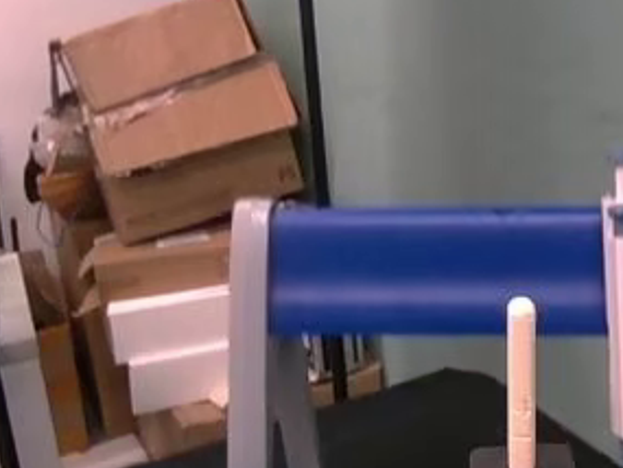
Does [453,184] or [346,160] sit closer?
[453,184]

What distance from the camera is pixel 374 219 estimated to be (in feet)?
1.543

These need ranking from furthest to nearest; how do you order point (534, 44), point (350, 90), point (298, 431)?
point (350, 90), point (534, 44), point (298, 431)

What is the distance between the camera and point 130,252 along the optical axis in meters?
1.771

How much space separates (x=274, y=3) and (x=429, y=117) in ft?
2.414

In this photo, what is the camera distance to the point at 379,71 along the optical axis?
5.073 feet

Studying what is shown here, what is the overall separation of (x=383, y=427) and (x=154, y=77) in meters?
1.150

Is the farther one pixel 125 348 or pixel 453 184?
pixel 125 348

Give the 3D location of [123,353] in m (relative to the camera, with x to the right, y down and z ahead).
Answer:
(-0.344, 0.220, 1.730)

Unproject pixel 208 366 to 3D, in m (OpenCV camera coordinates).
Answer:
(-0.190, 0.251, 1.749)

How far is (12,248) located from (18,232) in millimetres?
46

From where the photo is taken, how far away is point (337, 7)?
1655 mm

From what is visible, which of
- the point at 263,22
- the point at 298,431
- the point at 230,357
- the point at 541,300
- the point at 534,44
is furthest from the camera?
the point at 263,22

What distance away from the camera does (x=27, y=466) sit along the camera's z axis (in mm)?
1264

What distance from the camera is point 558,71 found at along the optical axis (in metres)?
1.068

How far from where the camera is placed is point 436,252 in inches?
18.21

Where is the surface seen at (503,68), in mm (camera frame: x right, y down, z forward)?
(270, -233, 1181)

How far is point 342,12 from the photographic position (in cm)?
164.7

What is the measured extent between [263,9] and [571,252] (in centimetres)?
172.6

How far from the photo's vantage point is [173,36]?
69.58 inches

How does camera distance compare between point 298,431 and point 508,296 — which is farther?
point 298,431

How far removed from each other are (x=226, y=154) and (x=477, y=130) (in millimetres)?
674

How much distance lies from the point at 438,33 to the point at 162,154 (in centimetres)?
64.9
